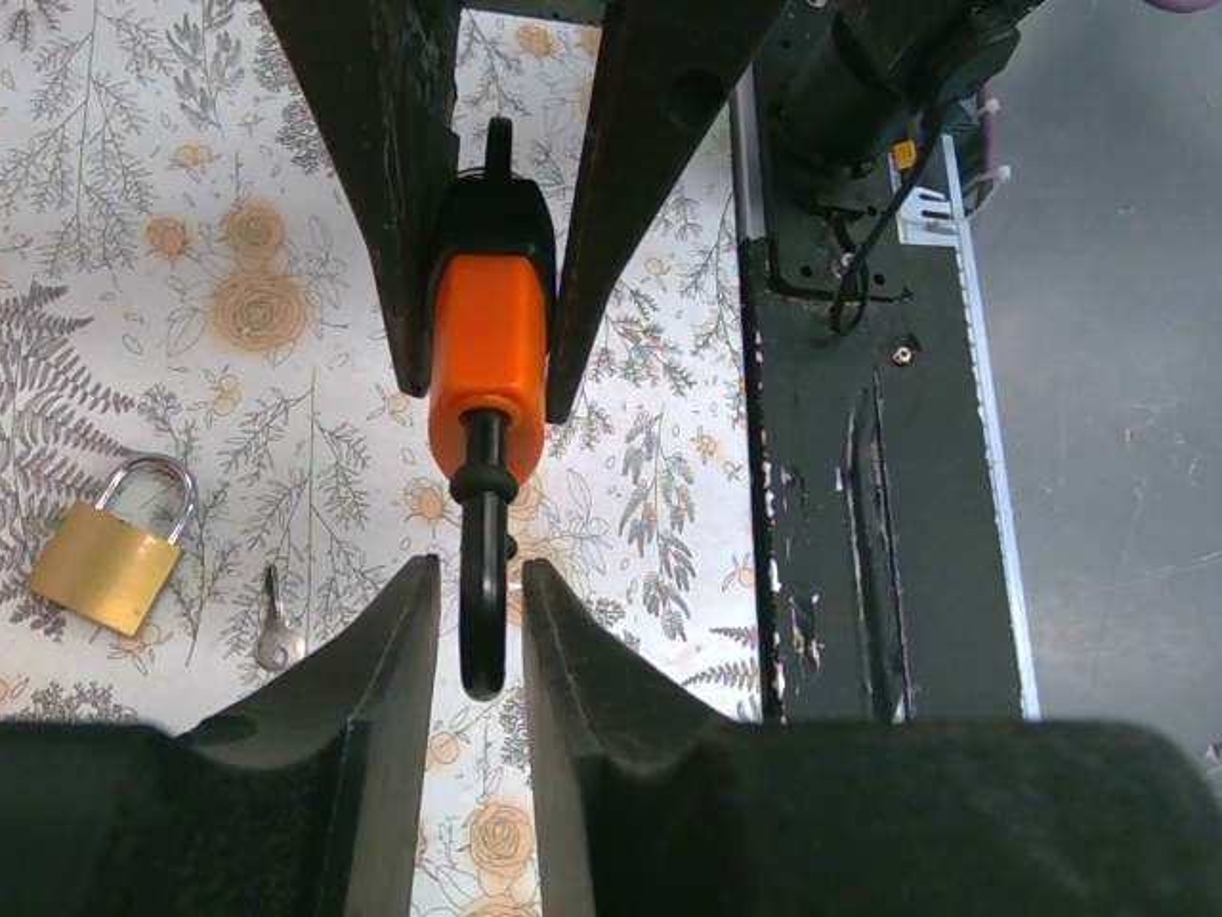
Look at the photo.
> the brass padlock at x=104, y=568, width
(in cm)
approx. 4.6 cm
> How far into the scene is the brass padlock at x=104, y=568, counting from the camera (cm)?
approx. 32.0 cm
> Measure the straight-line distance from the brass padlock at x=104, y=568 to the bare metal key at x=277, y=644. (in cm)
approx. 7.4 cm
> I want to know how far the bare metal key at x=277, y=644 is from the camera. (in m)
approx. 0.338 m
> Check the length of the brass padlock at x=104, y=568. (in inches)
approx. 2.8 in
